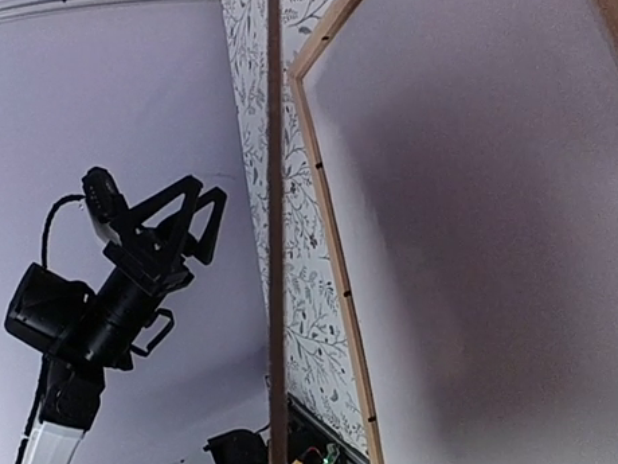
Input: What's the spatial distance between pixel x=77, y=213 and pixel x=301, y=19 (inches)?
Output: Approximately 18.9 inches.
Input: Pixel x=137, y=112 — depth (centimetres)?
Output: Around 73.3 centimetres.
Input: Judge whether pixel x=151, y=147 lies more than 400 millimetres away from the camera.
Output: yes
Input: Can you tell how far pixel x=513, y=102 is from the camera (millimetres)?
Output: It's 231 millimetres away.
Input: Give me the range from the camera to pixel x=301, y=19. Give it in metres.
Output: Maybe 0.467 metres.
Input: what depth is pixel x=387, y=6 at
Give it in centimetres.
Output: 31.2 centimetres, roughly.
